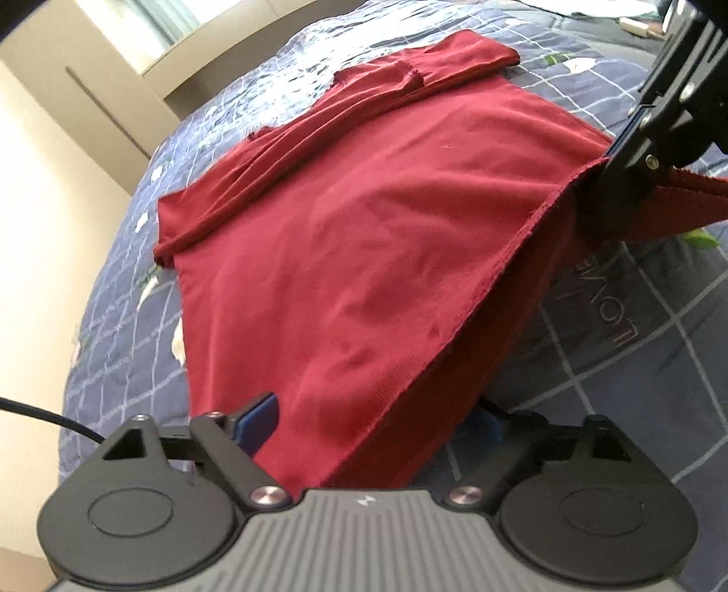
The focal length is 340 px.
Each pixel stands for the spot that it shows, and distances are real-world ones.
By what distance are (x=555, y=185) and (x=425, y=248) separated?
0.314ft

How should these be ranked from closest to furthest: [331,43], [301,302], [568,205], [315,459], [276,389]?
[568,205] < [315,459] < [276,389] < [301,302] < [331,43]

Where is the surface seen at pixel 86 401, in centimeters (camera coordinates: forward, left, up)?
(33.7, 39.3, -12.0)

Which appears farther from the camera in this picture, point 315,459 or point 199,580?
point 315,459

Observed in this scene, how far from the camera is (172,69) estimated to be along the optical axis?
1099 mm

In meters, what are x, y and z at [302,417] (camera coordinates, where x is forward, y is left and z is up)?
(0.184, 0.037, -0.058)

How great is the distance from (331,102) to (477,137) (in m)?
0.226

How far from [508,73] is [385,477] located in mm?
400

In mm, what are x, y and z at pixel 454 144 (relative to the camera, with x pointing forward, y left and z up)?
(234, -68, 134)

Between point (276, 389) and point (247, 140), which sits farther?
point (247, 140)

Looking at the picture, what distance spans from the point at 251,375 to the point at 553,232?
7.76 inches

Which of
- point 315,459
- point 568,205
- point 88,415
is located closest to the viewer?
point 568,205

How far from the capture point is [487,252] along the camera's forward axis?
0.181 meters

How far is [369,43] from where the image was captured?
1.558 feet

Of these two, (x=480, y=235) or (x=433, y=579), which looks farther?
(x=480, y=235)

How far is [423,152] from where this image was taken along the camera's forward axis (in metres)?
0.244

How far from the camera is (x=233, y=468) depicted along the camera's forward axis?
0.228 feet

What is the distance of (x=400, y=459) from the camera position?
137 millimetres

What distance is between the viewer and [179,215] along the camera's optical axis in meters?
0.396

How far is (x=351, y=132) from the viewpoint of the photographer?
0.319 m

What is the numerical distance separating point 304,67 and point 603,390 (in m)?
0.815

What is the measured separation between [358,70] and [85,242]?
153.8cm

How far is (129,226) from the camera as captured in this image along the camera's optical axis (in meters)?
0.581
